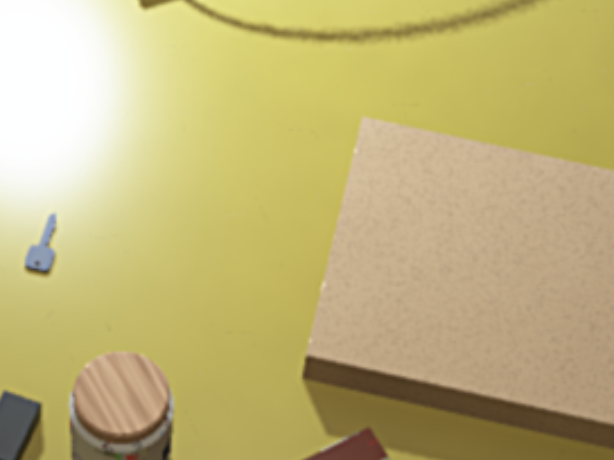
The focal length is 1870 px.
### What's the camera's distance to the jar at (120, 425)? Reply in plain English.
Maybe 1.31 m.

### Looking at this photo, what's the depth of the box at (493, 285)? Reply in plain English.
I'd say 1.48 m.

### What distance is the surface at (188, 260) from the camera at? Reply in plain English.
About 1.52 m from the camera.

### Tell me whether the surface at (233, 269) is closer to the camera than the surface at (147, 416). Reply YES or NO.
NO

